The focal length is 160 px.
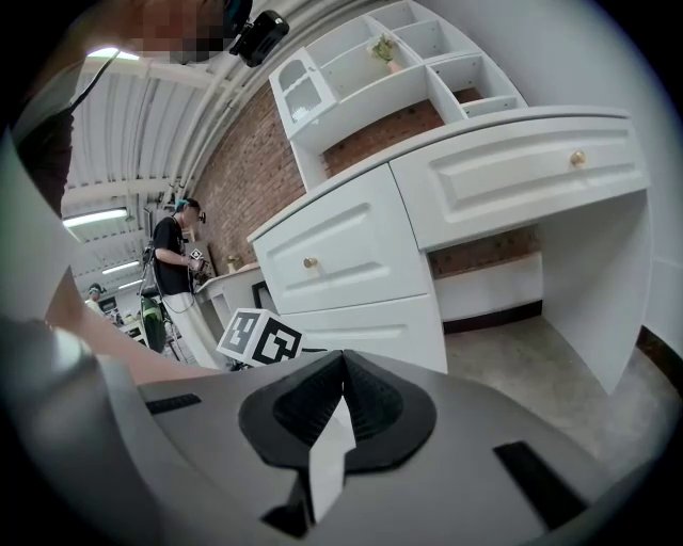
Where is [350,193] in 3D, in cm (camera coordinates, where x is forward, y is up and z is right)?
(25.8, 13.3, 1.3)

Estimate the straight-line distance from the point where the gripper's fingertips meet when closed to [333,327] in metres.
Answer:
0.256

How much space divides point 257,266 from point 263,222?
544 mm

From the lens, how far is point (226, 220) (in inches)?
64.08

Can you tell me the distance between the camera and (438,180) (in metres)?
0.194

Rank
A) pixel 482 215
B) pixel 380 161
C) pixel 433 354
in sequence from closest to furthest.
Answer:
1. pixel 482 215
2. pixel 380 161
3. pixel 433 354

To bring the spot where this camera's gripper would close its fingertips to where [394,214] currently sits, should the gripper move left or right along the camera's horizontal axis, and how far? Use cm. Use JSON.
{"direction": "right", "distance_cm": 8.7}

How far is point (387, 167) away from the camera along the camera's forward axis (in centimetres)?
22.0

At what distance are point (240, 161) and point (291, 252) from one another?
5.652ft

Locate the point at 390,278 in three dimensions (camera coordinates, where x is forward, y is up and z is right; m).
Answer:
(0.266, -0.012, 0.079)

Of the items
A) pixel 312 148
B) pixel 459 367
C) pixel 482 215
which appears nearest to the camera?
pixel 482 215

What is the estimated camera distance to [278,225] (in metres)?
0.352

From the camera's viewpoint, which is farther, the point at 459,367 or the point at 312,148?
the point at 312,148

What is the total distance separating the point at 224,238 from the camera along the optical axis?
68.38 inches

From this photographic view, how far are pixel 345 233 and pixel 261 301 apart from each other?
2.939 feet

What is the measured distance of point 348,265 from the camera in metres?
0.296

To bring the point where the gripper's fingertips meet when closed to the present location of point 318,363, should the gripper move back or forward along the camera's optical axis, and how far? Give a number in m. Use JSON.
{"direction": "back", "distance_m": 0.019}

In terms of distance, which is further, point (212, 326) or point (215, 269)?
point (215, 269)

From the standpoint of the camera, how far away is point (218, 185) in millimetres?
1585

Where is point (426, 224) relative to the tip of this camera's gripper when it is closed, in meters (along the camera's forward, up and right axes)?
(0.112, 0.123, 0.130)

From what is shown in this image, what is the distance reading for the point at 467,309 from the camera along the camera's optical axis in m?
0.751

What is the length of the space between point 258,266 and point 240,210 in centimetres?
89.5

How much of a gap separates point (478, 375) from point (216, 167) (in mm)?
3069

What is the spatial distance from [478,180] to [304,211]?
302mm

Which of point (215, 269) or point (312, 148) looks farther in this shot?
point (215, 269)

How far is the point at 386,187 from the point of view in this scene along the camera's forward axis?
230 millimetres

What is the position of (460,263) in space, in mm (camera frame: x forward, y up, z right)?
(741, 40, 618)
